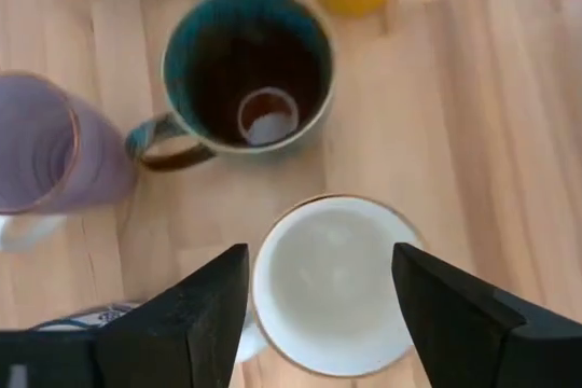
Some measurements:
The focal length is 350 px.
Sweeping the dark mug at <249, 87> away from the lilac mug at <24, 146> means moving it which way in the image, left or right?
Right
After img = np.flipud(img), which side of the lilac mug at <24, 146> is the dark mug at <249, 87> on, left or right?
Right
For a time-of-flight sensor at the lens, would the dark mug at <249, 87> or the white mug at <326, 282> return its echo later? Answer the dark mug at <249, 87> or the white mug at <326, 282>.
The dark mug
Assuming they are the same real size, which would fill less of this camera's frame, the white mug at <326, 282> or the dark mug at <249, 87>?
The dark mug
